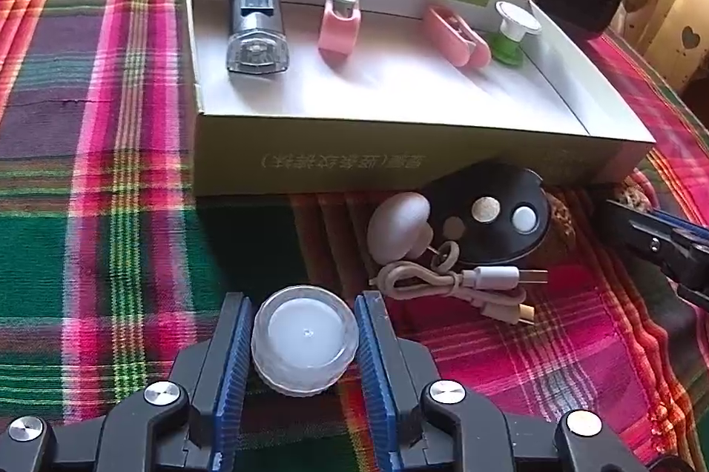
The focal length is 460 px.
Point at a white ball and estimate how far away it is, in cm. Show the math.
Location: (399, 224)
Opposite edges: (366, 235), (427, 220)
Size in pixels = sqrt((427 - 366)^2 + (235 - 220)^2) = 63 px
Physical size: about 2.0 cm
Distance = focal length * physical size / size in pixels = 460 * 2.0 / 63 = 14.6 cm
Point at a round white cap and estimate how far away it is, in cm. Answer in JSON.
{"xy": [304, 340], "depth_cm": 11.3}
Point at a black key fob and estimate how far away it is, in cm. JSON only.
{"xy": [488, 214], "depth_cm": 14.6}
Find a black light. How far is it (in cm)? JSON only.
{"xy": [256, 35], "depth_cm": 18.5}
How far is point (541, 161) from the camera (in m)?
0.180
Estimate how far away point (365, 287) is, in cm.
14.5
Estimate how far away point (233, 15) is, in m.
0.203
